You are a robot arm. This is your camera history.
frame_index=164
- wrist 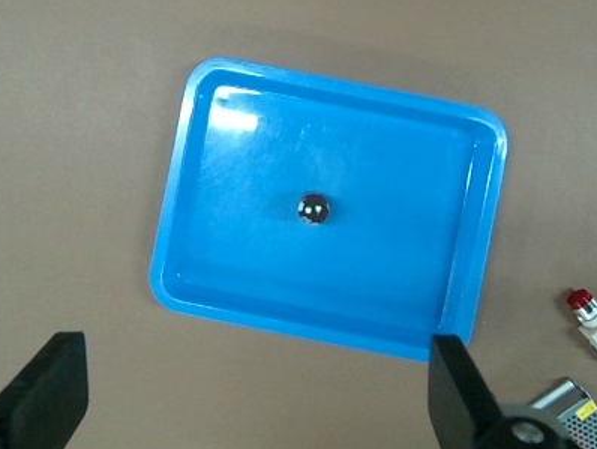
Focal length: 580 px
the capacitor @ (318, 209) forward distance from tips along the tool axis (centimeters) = 41
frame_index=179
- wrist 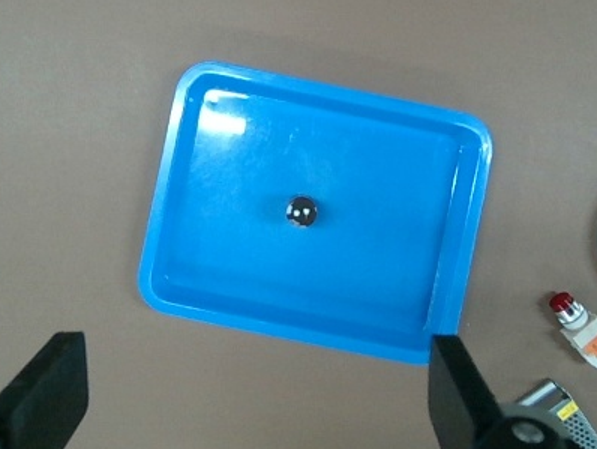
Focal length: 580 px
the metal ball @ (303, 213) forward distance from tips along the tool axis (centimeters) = 42
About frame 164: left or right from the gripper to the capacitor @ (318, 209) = right
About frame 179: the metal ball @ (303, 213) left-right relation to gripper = right
